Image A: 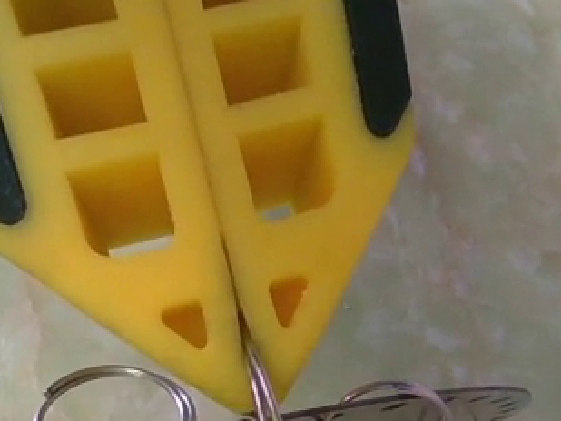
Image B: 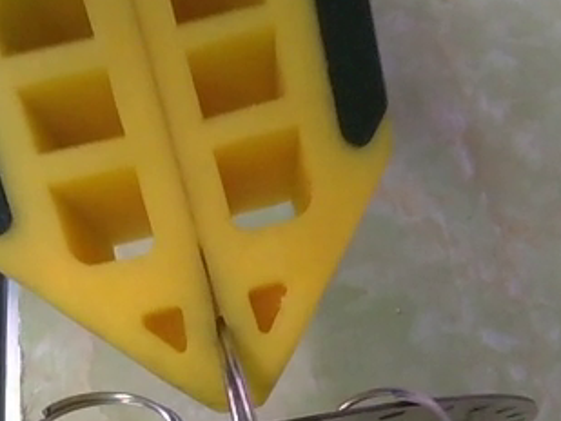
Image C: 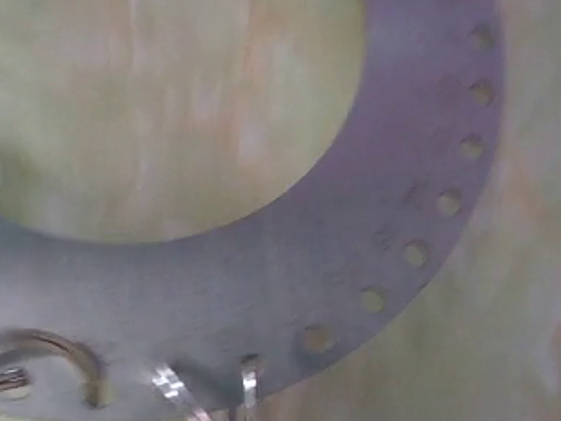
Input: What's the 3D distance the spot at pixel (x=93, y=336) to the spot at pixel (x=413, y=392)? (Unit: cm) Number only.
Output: 6.9
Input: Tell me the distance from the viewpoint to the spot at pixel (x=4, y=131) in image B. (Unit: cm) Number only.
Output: 7.8
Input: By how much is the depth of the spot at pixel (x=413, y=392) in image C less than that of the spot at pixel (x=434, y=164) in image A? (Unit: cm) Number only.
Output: 16.9
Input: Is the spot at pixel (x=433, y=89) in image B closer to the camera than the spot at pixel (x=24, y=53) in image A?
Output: No.
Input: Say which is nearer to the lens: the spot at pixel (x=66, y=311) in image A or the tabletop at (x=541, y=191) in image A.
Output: spot at pixel (x=66, y=311) in image A
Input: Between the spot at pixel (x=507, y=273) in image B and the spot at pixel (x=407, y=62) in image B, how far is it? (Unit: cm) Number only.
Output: 11.3
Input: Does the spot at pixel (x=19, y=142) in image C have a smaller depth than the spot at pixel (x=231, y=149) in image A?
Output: No.
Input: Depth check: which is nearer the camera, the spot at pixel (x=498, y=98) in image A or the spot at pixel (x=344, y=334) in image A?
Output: spot at pixel (x=344, y=334) in image A
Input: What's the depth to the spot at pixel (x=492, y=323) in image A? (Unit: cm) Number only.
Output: 28.6
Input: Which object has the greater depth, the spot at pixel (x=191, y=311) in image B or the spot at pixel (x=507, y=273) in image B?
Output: spot at pixel (x=507, y=273) in image B
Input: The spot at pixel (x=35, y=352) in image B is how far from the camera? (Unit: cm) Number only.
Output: 25.7
